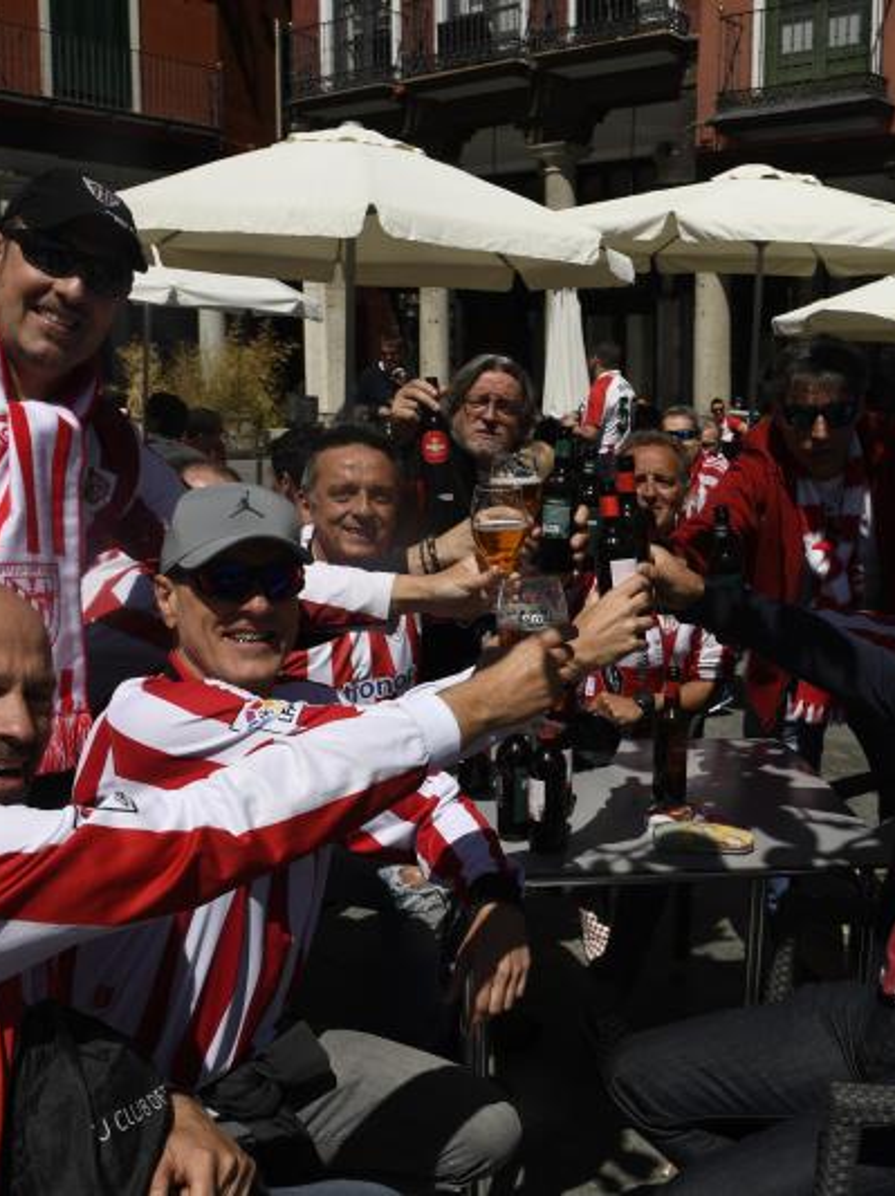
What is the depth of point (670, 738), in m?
3.18
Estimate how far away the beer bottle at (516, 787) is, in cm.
290.0
